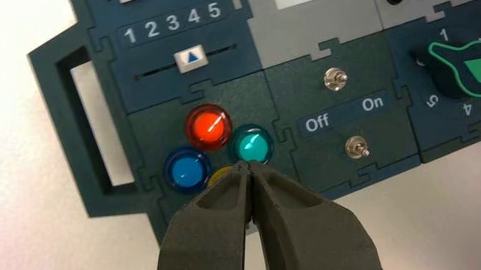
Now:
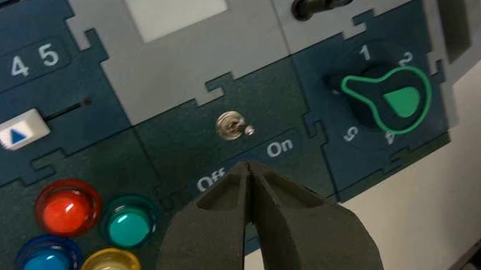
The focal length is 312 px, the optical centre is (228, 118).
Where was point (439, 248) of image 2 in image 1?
out of view
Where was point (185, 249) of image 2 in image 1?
on the gripper
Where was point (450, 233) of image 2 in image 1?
out of view
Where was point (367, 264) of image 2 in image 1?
on the gripper
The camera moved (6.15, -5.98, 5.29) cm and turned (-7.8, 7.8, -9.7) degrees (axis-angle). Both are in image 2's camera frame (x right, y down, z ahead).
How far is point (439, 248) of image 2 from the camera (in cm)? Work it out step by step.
Match in image 1: out of view, so can't triangulate
Depth by eye ≈ 34.6 cm
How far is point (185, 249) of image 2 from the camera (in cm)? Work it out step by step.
Match in image 1: it moves with the camera, so can't triangulate
Depth by eye ≈ 7.0 cm
